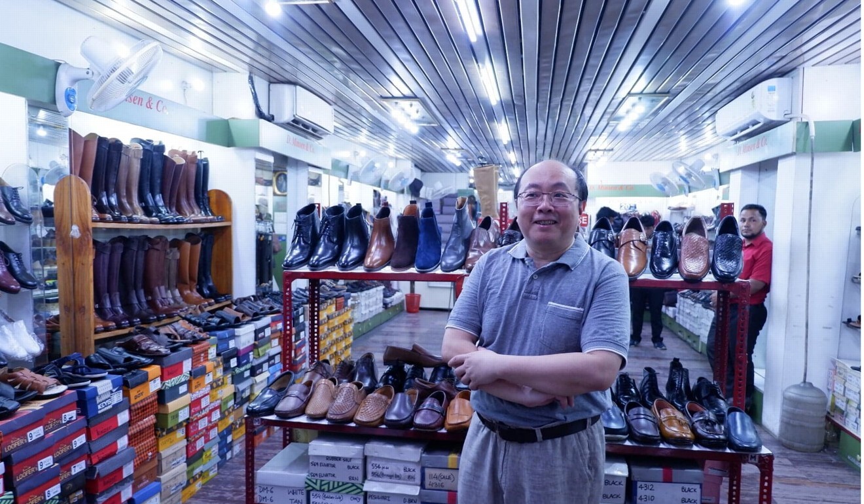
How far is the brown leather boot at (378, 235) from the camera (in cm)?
256.1
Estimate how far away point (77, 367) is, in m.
2.596
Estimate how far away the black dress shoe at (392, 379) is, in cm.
269.6
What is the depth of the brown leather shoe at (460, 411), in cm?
221.1
